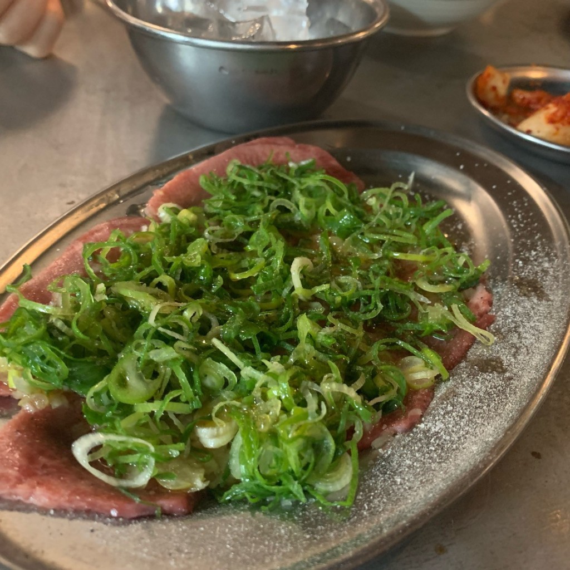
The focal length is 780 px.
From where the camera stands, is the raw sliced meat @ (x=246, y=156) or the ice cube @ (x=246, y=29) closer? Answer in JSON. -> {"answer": "raw sliced meat"}
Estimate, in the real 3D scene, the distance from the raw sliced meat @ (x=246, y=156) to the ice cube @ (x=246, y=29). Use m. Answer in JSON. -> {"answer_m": 0.09}
